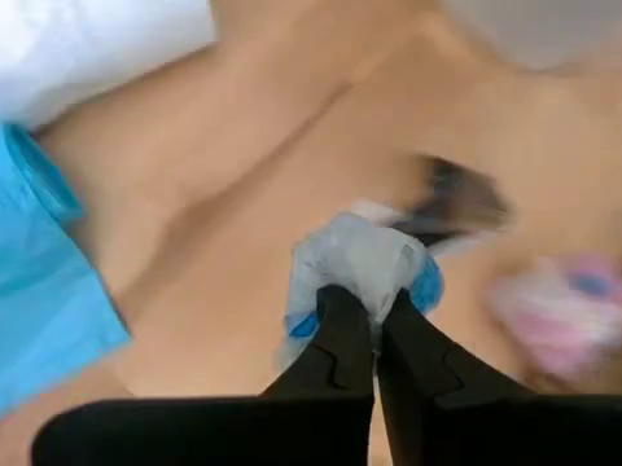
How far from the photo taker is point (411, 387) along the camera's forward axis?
0.213 ft

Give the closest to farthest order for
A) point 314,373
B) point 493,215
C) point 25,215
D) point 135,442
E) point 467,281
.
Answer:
point 135,442 → point 314,373 → point 25,215 → point 493,215 → point 467,281

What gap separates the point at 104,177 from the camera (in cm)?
19.8

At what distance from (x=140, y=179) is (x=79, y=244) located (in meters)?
0.040

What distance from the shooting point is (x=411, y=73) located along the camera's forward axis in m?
0.215

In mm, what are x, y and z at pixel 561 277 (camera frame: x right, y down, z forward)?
(111, 20, 178)

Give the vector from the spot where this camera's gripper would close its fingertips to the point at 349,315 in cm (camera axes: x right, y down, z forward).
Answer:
(-0.8, -0.3, -2.2)

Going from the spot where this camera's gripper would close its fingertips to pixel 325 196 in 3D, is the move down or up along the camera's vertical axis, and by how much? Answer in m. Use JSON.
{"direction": "up", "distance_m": 0.038}

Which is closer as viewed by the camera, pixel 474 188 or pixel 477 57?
pixel 474 188

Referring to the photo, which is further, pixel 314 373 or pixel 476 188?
pixel 476 188

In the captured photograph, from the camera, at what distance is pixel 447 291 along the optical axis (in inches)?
8.13

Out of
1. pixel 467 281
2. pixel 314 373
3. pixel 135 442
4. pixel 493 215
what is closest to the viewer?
pixel 135 442

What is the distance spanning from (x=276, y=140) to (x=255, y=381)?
0.377ft

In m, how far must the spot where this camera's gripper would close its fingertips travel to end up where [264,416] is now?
0.077

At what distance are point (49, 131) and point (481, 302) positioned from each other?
221mm

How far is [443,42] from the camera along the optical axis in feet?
0.717

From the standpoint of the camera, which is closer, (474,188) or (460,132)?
(474,188)

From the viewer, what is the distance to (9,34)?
0.160 meters

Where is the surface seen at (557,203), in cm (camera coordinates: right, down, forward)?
(13.2, -1.6, 21.6)

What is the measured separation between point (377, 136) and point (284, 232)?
67mm

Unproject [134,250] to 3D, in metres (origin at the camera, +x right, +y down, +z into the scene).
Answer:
(-0.081, 0.008, 0.196)

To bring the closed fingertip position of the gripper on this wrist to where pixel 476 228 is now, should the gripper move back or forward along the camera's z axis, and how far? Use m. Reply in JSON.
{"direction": "forward", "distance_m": 0.076}

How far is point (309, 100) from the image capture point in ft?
0.687

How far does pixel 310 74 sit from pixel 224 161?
0.061 metres

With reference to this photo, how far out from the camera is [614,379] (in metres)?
0.199

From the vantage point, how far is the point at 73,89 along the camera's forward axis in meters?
0.180

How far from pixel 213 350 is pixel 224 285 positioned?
30 mm
